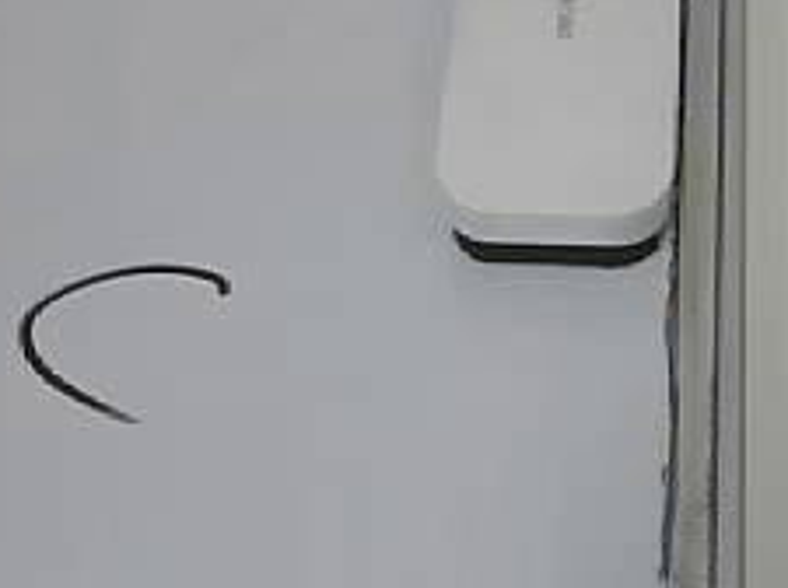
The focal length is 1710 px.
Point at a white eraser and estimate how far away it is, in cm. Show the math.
Location: (558, 138)
Edges: (451, 75), (679, 82)
Apparent size = sqrt((679 - 451)**2 + (82 - 75)**2) = 228 px
Physical size ~ 6.1 cm
Depth = focal length * physical size / apparent size = 1710 * 6.1 / 228 = 45.8 cm
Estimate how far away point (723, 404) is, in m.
0.42
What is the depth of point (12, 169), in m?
0.48
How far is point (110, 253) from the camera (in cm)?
45.6
